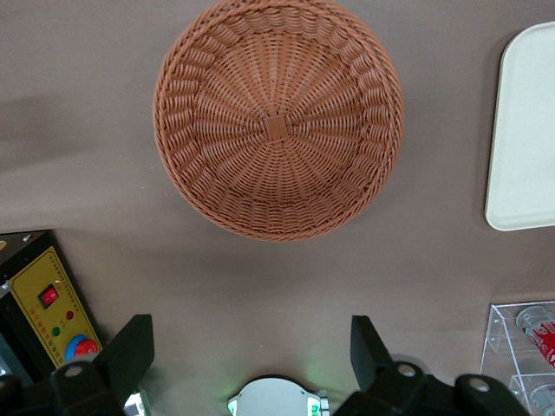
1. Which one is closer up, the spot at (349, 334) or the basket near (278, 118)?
basket near (278, 118)
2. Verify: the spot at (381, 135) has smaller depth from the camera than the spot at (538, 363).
yep
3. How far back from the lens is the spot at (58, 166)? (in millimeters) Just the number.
485
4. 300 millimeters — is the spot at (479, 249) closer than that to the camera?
nope
